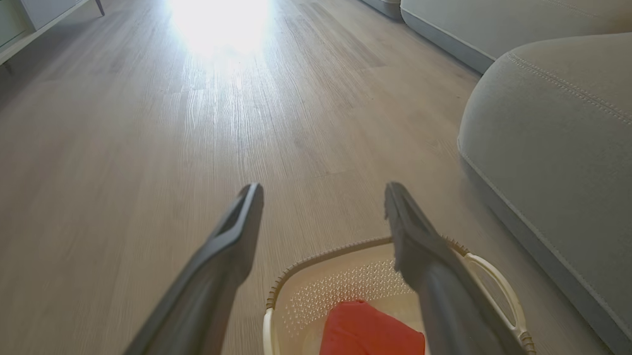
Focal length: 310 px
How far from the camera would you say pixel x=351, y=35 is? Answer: 156.9 centimetres
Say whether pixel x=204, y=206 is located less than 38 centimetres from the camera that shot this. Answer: no
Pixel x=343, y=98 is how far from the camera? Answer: 108.1 centimetres
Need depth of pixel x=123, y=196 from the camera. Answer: 78.0 centimetres
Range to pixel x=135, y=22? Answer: 191.2 centimetres
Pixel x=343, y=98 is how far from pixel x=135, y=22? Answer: 164.2 centimetres
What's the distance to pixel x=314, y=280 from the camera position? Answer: 45.6 centimetres
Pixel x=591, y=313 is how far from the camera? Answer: 43.3 centimetres
